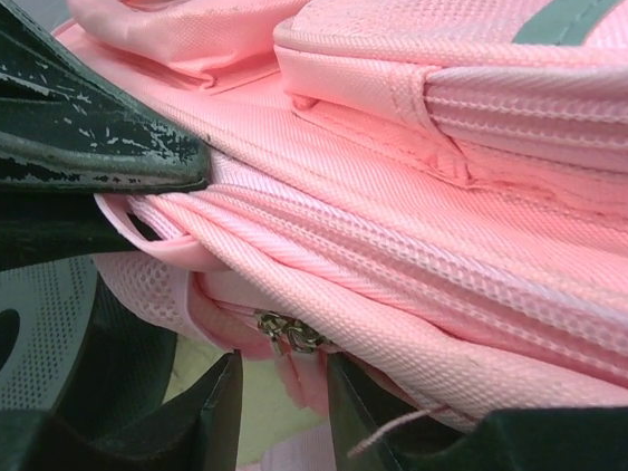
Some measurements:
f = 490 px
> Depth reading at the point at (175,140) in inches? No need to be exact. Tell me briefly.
4 inches.
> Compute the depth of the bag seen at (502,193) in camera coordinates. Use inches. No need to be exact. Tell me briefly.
Maybe 3 inches.
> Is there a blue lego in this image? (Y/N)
N
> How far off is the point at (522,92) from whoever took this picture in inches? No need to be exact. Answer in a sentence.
The point at (522,92) sits about 3 inches away.
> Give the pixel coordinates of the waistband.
This photo doesn't show any waistband.
